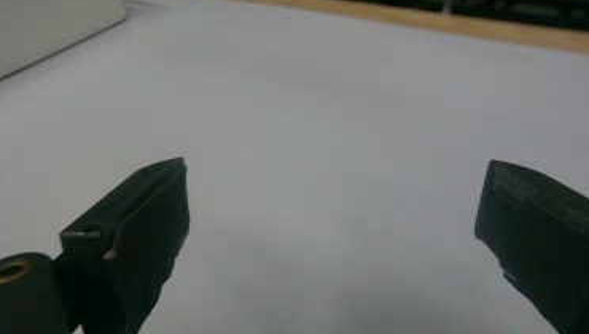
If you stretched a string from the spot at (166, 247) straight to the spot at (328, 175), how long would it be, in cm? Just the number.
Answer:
16.4
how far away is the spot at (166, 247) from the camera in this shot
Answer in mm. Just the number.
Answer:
79
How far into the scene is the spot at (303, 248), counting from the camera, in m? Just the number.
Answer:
0.197
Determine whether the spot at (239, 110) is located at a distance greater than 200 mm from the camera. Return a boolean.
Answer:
true
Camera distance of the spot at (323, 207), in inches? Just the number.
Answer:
8.5
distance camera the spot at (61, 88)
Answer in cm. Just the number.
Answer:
33.8
